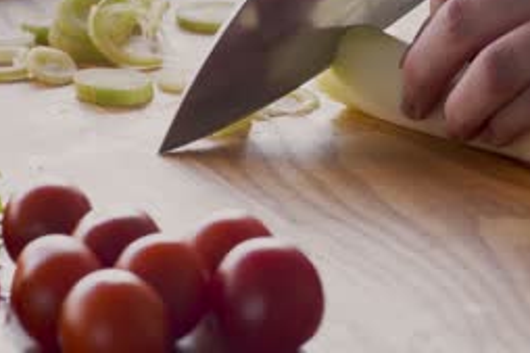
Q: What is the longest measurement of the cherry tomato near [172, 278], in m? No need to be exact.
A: 0.03 m
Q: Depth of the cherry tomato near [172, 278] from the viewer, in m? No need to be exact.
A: 0.77 m
